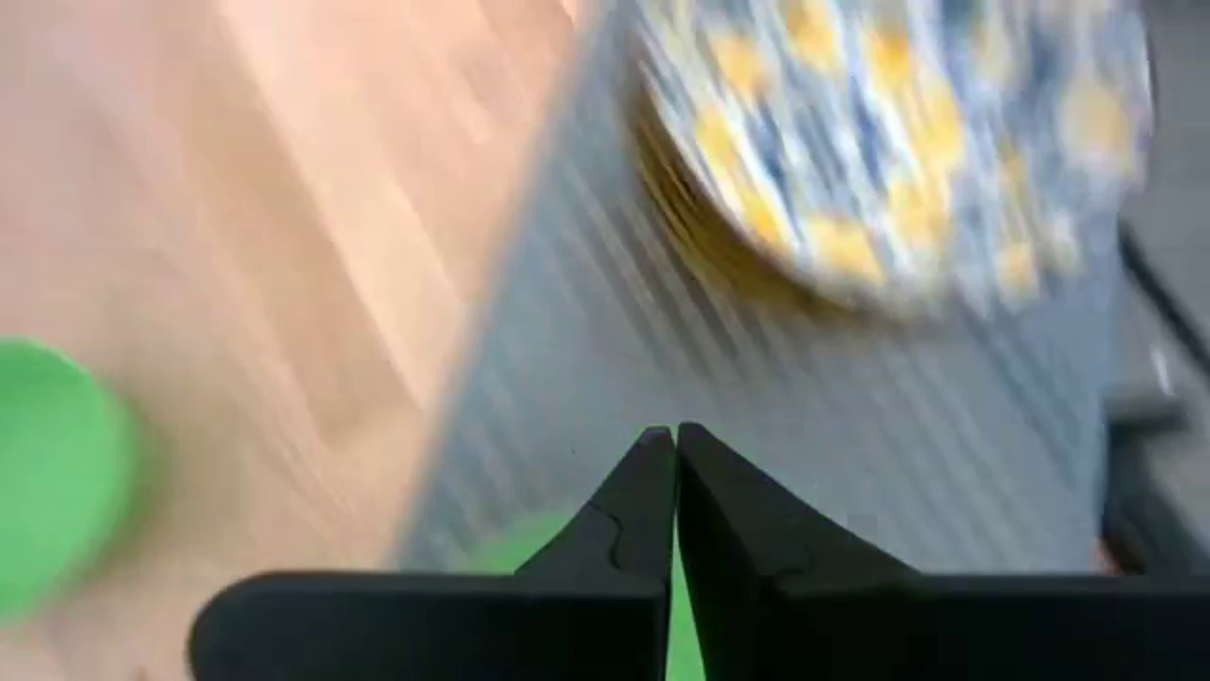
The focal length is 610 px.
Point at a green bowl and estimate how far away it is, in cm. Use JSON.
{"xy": [69, 456], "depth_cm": 28.5}
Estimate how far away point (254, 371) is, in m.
0.305
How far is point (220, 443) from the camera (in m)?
0.296
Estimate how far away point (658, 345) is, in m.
0.326
